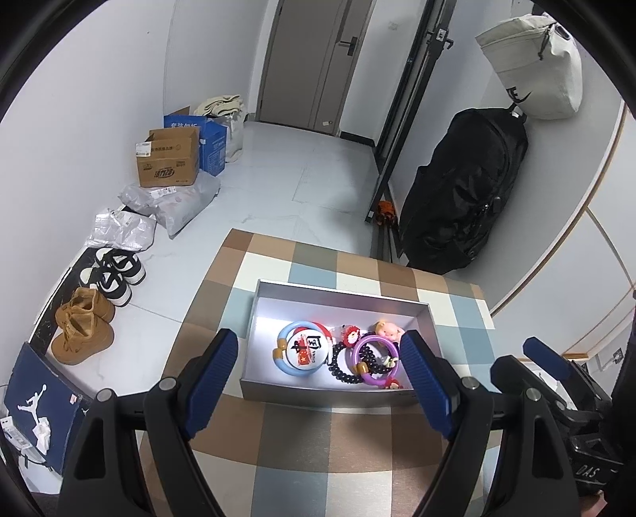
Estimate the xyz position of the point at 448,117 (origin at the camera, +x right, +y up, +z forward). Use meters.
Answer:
(0.526, 0.620, 0.738)

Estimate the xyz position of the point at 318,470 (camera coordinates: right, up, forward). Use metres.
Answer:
(0.001, -0.175, 0.163)

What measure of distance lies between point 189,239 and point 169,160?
346 mm

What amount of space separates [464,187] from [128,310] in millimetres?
978

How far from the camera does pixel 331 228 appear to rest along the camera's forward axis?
1.115 metres

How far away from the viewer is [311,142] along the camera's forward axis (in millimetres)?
1909

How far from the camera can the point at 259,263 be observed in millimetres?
314

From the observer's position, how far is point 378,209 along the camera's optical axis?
3.941ft

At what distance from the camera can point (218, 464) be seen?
14.7 cm

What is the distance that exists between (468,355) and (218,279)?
1.140 feet

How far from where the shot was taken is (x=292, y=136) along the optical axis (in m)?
1.906

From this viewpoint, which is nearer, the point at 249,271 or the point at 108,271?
the point at 249,271

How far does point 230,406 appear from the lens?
189 millimetres

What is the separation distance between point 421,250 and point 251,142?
1.632 m

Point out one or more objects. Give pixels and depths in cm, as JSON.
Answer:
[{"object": "grey box", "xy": [338, 296], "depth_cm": 23.5}, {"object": "checkered tablecloth", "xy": [318, 438], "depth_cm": 18.6}]

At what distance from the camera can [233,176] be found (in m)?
1.256

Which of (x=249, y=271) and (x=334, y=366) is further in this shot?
(x=249, y=271)

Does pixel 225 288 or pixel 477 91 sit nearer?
pixel 225 288
